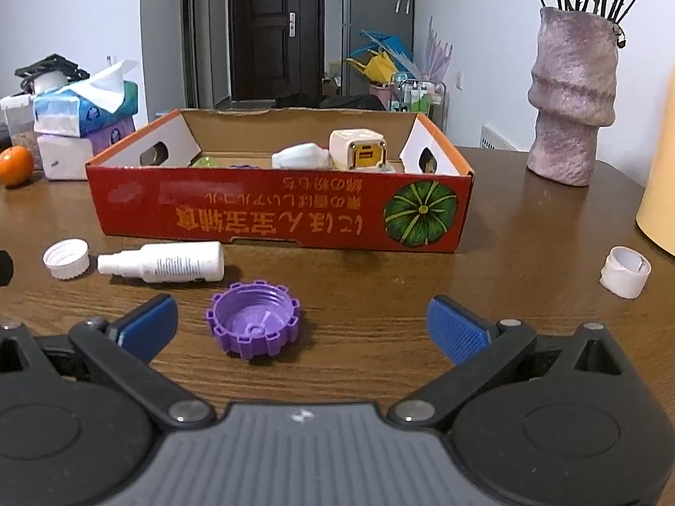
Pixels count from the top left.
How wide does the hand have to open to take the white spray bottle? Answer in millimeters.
Around 28 mm across.
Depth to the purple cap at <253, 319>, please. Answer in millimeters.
Around 230 mm.
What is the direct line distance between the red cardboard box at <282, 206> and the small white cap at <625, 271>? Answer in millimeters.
Roughly 290 mm.
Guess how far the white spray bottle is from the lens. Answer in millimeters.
Its depth is about 255 mm.
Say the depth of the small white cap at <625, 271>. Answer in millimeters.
The small white cap at <625, 271> sits about 227 mm away.
